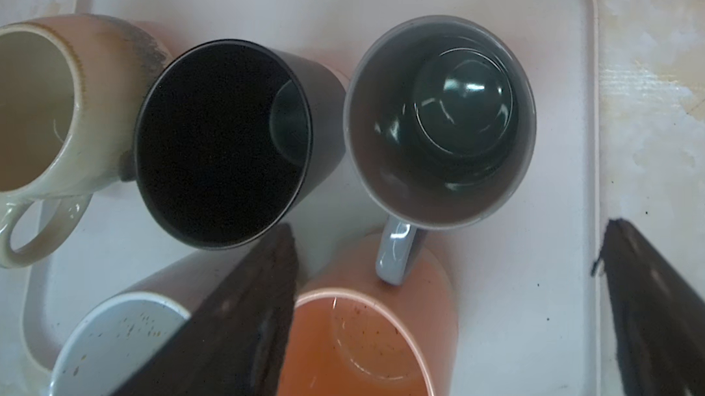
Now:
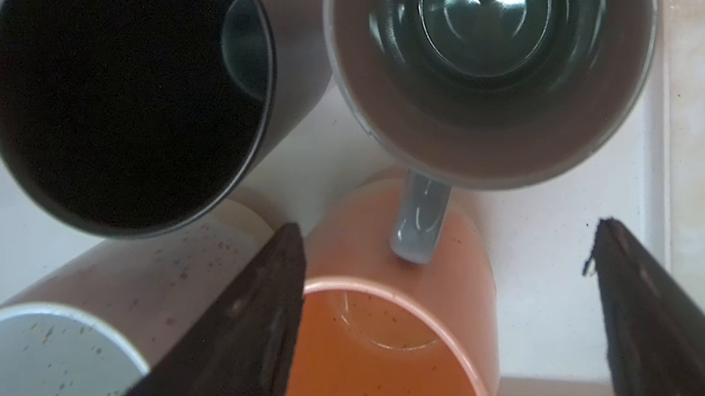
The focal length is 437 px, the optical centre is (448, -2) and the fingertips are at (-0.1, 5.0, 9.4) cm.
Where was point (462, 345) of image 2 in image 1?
[427, 365]
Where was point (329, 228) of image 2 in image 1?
[336, 262]
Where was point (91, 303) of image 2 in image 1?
[178, 296]
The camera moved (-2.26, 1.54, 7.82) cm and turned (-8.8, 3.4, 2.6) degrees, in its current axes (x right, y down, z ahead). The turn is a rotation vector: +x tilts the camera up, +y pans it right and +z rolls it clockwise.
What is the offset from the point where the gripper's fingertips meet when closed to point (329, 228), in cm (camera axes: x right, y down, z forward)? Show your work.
Same point in image 1: (336, 262)
Lens distortion: small, but non-square pixels can throw off triangulation
Estimated depth ≈ 16.3 cm
Right of the camera ≈ -4.5 cm
Down from the camera ≈ 8.1 cm
Offset = (right, down, depth) − fingertips = (-4.5, 8.1, 16.3) − (-0.1, 5.0, 9.4) = (-4.4, 3.1, 6.9) cm
Is that point where the fingertips would close? no
